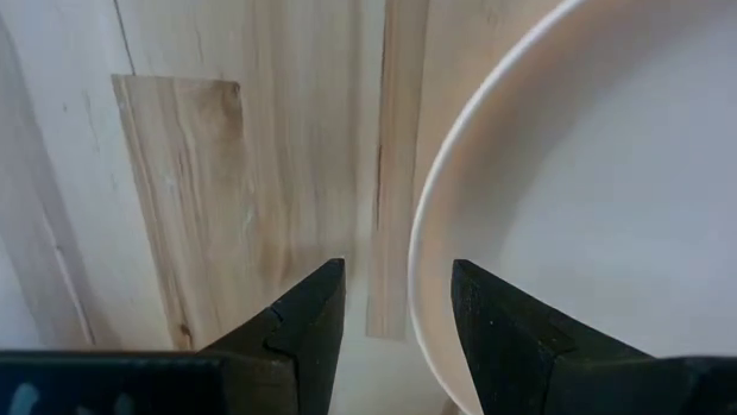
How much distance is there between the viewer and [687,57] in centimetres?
10.1

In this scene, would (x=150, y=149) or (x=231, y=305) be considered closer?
(x=150, y=149)

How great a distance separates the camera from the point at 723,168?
4.38 inches

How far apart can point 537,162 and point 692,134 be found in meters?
0.042

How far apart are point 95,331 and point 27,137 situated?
3.57 inches

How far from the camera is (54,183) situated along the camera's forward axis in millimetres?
143

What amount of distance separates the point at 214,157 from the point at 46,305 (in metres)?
0.118

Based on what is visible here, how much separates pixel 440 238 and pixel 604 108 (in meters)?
0.060

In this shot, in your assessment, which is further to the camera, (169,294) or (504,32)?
(169,294)

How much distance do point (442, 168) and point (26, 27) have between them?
13.5 cm

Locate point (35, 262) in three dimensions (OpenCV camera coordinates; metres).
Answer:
(-0.141, 0.023, 0.161)

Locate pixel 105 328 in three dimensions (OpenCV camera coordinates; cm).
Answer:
(-12.0, 5.5, 17.3)

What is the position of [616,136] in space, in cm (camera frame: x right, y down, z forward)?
(7.2, -2.1, 11.1)

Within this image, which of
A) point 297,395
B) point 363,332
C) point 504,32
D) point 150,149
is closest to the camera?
point 297,395

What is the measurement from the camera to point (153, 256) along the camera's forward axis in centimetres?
15.2

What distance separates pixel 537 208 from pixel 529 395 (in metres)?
0.071

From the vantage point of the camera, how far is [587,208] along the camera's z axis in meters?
0.122

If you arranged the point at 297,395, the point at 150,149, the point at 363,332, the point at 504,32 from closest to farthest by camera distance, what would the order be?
the point at 297,395, the point at 504,32, the point at 150,149, the point at 363,332

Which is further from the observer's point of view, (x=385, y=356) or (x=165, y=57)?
(x=385, y=356)

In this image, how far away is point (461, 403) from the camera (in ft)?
0.443

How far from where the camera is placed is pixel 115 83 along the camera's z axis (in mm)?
124

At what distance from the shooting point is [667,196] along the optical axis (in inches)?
4.59

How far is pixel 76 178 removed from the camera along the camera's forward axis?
0.141 meters
